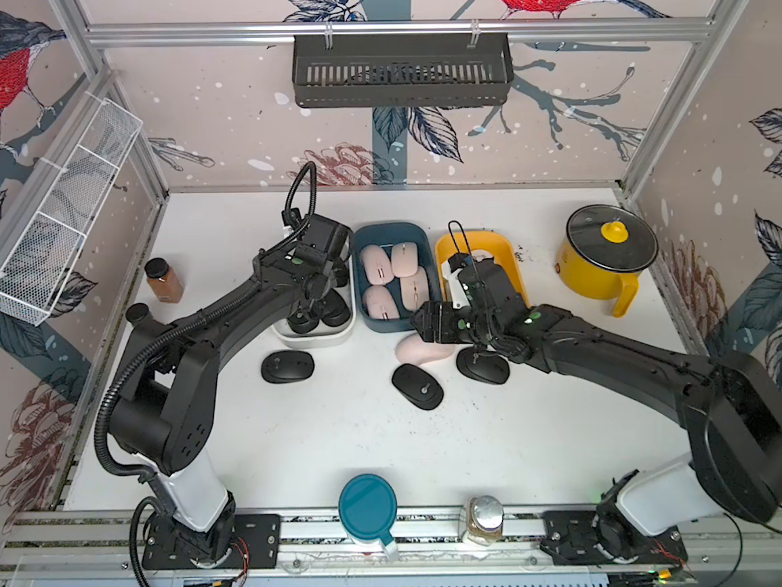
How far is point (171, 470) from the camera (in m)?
0.468
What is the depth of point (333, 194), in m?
1.254
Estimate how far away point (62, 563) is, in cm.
73.4
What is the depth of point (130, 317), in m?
0.892
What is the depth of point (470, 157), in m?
1.222
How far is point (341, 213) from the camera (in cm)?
124.5
